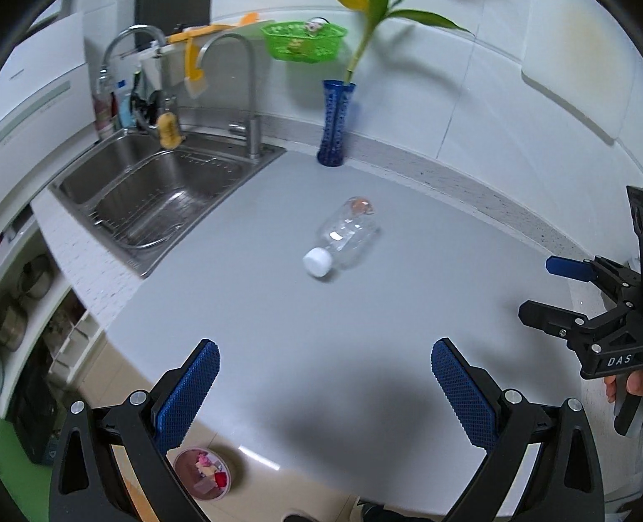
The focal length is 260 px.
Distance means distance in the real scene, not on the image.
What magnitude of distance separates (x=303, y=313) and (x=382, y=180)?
327mm

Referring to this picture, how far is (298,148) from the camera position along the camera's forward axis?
53.7 centimetres

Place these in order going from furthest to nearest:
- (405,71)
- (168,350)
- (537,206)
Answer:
(537,206)
(405,71)
(168,350)

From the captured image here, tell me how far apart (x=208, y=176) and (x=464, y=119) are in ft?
1.832

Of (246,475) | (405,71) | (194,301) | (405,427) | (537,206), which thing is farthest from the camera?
(246,475)

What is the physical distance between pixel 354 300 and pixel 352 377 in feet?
0.314

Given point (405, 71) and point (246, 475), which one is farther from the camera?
point (246, 475)

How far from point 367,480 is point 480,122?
560 millimetres

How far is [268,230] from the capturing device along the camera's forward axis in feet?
1.202

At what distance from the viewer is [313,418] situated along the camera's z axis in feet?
0.701

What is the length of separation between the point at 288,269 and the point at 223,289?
8.6cm

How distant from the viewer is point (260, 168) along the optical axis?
1.548 feet

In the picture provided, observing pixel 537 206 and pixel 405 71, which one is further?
pixel 537 206

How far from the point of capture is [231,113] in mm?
565

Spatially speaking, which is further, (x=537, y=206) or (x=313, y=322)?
(x=537, y=206)

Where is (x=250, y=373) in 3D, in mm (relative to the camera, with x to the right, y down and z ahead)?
(-73, 115, 236)

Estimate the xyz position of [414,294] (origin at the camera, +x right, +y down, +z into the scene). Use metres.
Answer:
(0.122, 0.044, 0.317)

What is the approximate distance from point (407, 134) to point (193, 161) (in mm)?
482

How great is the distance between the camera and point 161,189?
1.881 feet

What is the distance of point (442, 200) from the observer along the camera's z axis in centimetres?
46.9

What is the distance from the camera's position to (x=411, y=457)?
18.9 cm

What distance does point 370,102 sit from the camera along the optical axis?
433 mm

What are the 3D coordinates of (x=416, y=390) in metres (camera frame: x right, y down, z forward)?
(0.102, 0.139, 0.236)
